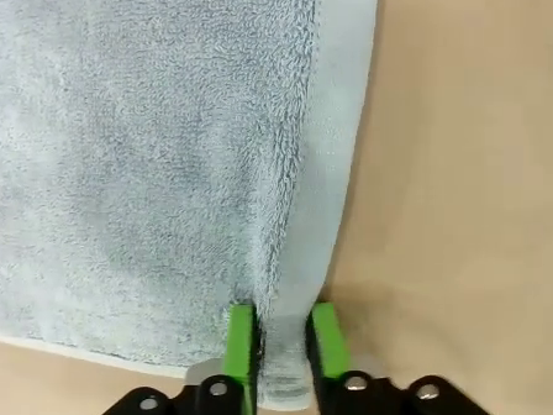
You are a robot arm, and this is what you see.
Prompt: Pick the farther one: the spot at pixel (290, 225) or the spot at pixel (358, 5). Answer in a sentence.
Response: The farther one is the spot at pixel (290, 225).

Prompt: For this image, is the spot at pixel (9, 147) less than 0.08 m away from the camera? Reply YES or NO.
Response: NO

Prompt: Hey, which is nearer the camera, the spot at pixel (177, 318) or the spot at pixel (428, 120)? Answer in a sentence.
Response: That's the spot at pixel (428, 120).

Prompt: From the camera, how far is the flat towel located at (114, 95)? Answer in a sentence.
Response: It's 0.14 m away.

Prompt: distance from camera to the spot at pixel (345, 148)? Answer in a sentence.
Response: The depth is 0.14 m.

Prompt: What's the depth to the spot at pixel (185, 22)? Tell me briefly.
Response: About 0.13 m.

